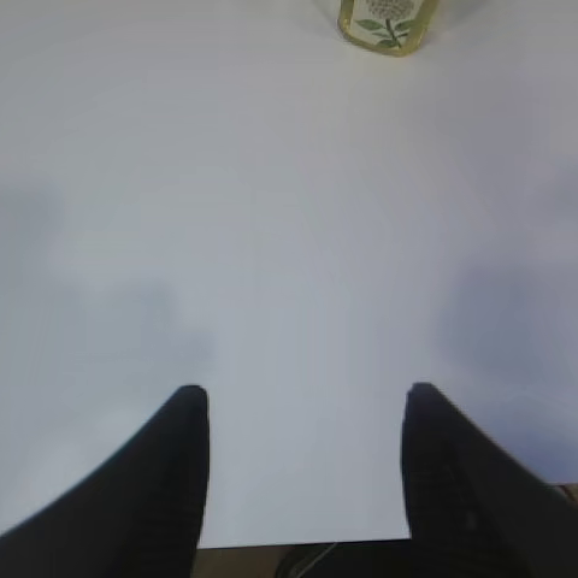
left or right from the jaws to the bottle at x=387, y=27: right
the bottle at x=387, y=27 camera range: 38 centimeters
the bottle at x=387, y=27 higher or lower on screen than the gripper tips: higher
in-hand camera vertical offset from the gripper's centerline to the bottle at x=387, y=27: 8 centimeters up
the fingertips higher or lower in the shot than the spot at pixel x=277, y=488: higher
